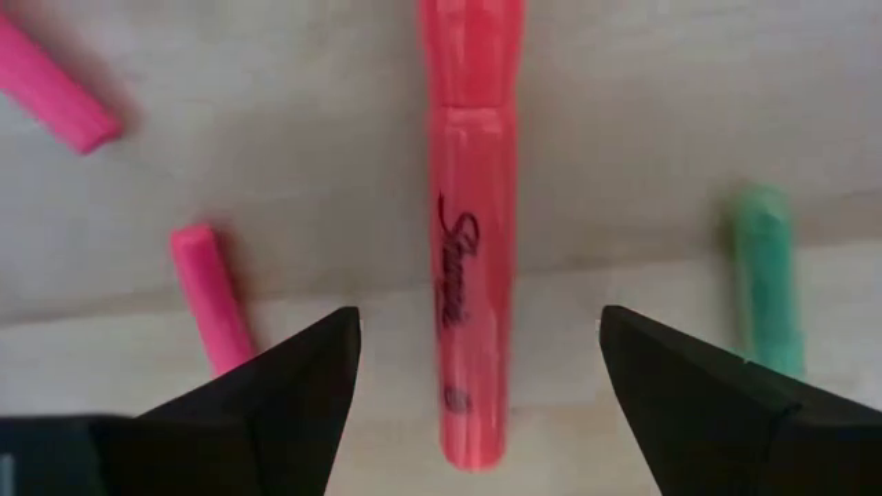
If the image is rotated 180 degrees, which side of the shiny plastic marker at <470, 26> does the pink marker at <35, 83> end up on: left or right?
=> Right.
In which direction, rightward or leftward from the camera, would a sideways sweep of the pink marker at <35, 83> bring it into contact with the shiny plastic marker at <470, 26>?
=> Rightward.
